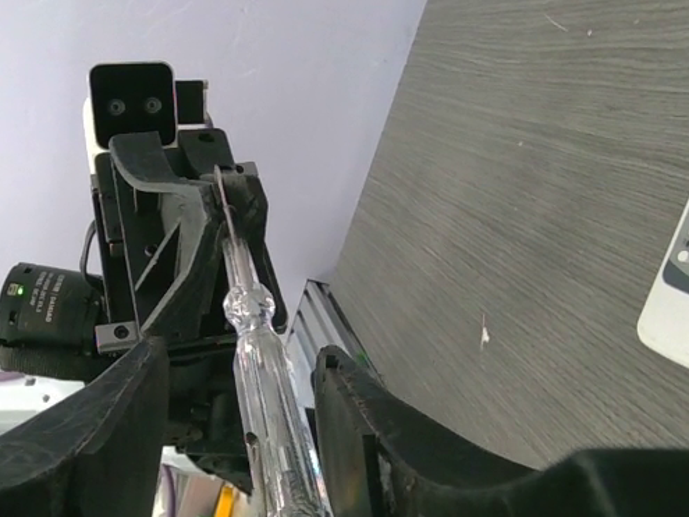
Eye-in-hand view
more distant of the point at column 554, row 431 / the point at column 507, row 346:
the point at column 507, row 346
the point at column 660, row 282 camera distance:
27 cm
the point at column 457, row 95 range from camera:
52 cm
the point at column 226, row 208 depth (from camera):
17 cm
